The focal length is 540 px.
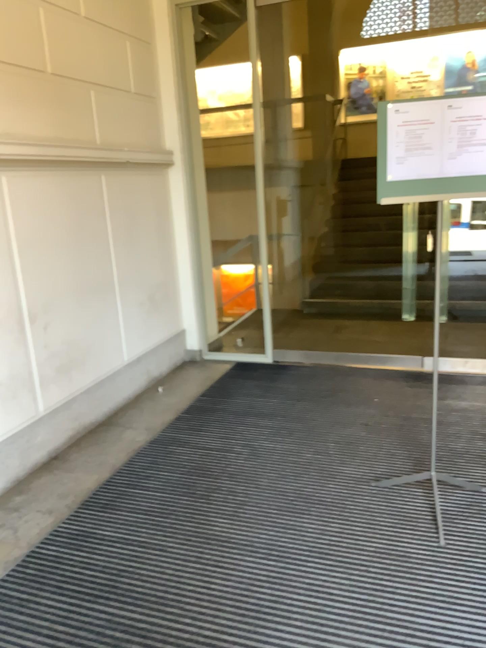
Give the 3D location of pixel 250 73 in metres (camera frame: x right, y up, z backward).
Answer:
(0.07, 1.92, -4.28)

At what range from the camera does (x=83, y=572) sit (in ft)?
7.36

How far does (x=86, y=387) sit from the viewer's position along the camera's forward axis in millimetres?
3602

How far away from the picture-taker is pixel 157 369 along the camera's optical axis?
4.49 m

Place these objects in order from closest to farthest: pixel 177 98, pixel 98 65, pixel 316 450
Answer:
pixel 316 450 → pixel 98 65 → pixel 177 98

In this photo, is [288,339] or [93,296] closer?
[93,296]

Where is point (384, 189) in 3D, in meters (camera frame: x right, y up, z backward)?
(0.60, 0.53, -2.28)

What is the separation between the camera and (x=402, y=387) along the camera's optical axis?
4.00 meters

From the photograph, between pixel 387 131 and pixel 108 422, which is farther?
pixel 108 422

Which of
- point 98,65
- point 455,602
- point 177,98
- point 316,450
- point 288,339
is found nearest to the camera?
point 455,602

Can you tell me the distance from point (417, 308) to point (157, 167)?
2.39 meters

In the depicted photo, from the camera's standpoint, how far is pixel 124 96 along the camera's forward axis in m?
3.91

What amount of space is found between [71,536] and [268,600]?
0.98 meters

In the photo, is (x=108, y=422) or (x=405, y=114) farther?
(x=108, y=422)

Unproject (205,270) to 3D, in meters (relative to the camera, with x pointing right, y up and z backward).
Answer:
(-0.34, 0.42, -4.94)

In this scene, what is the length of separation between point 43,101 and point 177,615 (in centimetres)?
274

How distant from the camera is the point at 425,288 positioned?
14.0 feet

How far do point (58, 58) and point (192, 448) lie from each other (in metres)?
2.46

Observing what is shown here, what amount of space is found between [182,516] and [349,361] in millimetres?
2345

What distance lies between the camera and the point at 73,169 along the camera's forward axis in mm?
3406

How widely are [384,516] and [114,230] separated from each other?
2.59 metres

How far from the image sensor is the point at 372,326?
15.5 ft

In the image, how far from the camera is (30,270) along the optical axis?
3.03 metres
